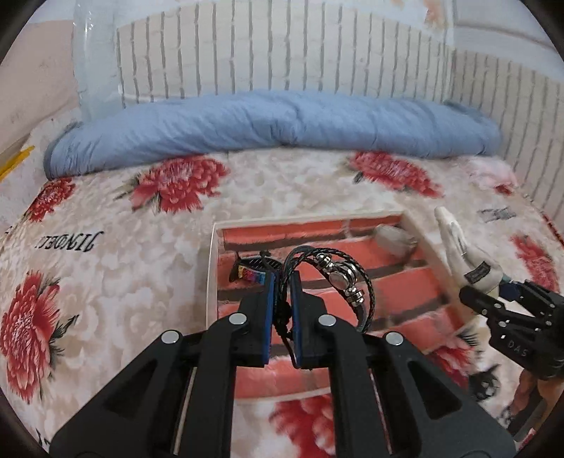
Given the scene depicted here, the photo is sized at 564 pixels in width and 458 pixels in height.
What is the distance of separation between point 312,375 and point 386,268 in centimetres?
18.8

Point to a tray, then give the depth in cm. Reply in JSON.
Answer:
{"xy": [213, 268], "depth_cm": 26.0}

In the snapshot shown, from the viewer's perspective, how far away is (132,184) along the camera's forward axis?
471 millimetres

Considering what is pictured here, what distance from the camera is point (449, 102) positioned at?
2.540 feet

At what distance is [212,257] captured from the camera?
0.265m

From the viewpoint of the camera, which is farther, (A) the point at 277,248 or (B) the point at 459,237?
(A) the point at 277,248

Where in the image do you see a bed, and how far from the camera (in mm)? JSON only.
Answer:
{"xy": [105, 246], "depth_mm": 299}

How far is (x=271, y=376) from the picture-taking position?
18.1 cm

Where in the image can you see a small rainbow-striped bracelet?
[252, 273]

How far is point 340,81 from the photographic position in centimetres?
85.7

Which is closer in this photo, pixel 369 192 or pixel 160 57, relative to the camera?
pixel 369 192

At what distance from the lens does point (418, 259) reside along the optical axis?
1.001 feet

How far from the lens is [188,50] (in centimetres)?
66.5

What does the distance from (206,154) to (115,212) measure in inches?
12.03

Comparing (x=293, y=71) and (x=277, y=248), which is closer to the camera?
(x=277, y=248)

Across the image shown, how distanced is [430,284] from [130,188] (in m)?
0.665

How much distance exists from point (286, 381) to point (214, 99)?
2.633ft

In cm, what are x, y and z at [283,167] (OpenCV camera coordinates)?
(0.5, -13.9, 52.4)

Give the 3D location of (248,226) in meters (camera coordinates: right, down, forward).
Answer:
(-0.049, 0.003, 0.320)

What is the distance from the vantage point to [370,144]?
2.021 feet

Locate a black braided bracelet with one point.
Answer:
(331,278)
